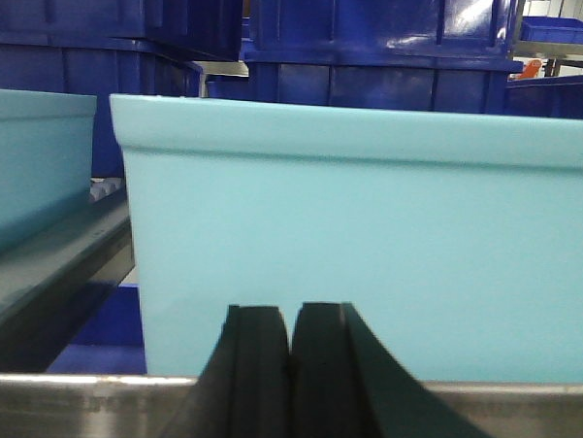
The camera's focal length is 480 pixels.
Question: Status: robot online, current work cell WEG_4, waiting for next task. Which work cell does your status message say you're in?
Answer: Work cell WEG_4

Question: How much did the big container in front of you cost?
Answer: I can't tell its price from a photo.

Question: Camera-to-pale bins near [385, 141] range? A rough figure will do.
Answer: Maybe 18 cm.

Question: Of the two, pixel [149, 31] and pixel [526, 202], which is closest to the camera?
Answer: Going with pixel [526, 202].

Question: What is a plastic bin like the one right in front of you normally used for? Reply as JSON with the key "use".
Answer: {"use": "storing and carrying items"}

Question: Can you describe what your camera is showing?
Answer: A light blue, bin-like container fills most of the view, with a similar one at the left, dark blue containers behind, and dark gripper fingers at the bottom edge.

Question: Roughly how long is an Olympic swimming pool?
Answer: An Olympic swimming pool is 50 metres long.

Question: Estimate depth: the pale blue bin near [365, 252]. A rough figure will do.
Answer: The camera is 20 cm from the pale blue bin near [365, 252].

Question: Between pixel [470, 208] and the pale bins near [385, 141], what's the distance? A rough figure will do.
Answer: My estimate is 5 cm.

